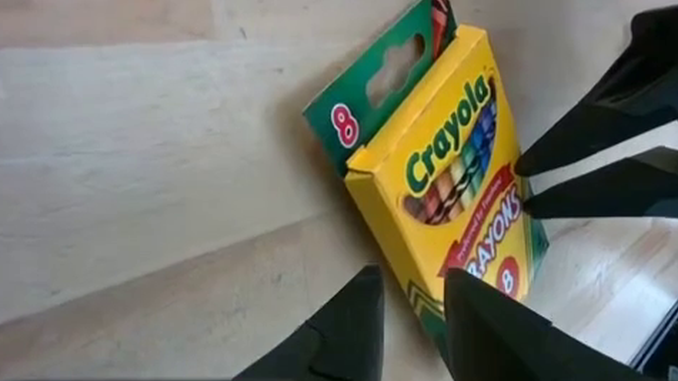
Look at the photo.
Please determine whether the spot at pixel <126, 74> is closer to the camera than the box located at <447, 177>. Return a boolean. True
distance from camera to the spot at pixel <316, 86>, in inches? 5 inches
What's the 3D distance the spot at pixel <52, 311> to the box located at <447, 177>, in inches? 4 inches
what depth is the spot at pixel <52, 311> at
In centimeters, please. 9 centimeters
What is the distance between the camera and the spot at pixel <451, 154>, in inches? 5 inches
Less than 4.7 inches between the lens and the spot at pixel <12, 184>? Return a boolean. True
